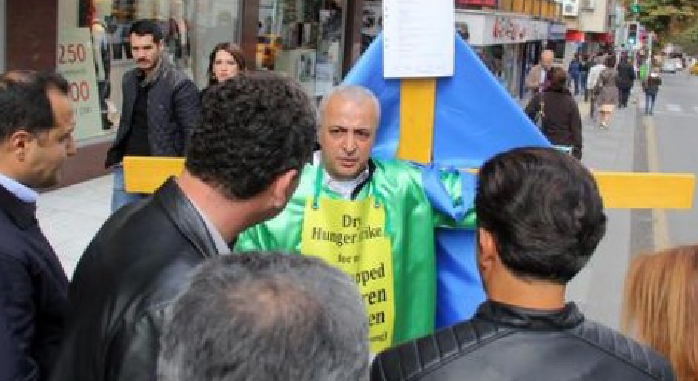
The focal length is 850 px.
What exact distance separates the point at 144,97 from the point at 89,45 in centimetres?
389

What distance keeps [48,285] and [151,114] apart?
10.8ft

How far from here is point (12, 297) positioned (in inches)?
81.0

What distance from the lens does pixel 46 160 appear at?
2342mm

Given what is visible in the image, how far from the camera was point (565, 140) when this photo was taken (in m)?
10.2

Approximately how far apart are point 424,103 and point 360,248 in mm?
736

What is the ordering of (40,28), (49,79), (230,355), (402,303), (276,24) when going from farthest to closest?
(276,24)
(40,28)
(402,303)
(49,79)
(230,355)

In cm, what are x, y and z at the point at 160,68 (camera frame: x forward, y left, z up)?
(545, 120, 78)

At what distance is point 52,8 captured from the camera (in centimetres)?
822

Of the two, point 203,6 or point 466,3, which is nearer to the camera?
point 203,6

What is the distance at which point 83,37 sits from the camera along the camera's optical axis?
29.2 feet

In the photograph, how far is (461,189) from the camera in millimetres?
3000

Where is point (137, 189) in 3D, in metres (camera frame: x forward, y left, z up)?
(3.26, 0.80, 0.01)

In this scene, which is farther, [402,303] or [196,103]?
[196,103]

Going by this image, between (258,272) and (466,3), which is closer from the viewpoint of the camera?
(258,272)

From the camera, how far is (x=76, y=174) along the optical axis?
880 cm

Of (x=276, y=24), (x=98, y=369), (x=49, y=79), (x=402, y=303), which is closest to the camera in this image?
(x=98, y=369)

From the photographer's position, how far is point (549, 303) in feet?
5.52

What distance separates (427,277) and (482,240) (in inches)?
45.3

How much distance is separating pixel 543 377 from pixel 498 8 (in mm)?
19865

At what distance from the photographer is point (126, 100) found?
5551 mm

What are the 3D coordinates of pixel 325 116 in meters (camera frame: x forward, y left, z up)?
(3.01, 0.08, 0.26)

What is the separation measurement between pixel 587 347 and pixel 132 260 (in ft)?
2.92
